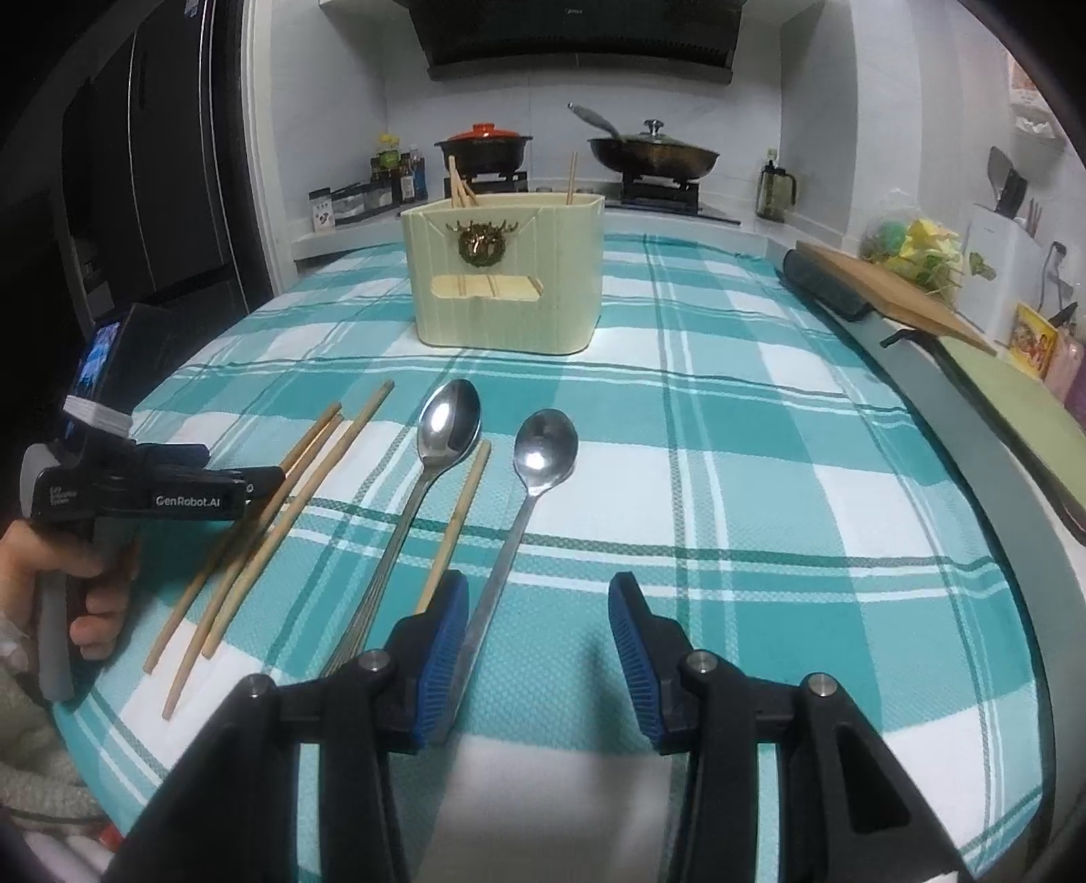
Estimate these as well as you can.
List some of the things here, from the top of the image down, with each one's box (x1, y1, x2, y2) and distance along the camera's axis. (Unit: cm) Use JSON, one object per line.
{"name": "frying pan", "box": [568, 103, 719, 181], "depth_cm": 67.7}
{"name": "glass pitcher", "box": [755, 149, 797, 222], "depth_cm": 82.3}
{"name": "cream plastic utensil holder", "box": [402, 193, 603, 355], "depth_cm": 30.0}
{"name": "metal spoon", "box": [322, 379, 481, 675], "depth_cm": 23.8}
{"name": "wooden chopstick", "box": [202, 380, 394, 657], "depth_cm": 17.3}
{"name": "wooden chopstick", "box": [143, 401, 341, 674], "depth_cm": 18.4}
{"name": "metal spoon", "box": [430, 409, 578, 744], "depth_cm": 21.8}
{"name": "wooden chopstick", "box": [415, 439, 491, 613], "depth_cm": 19.2}

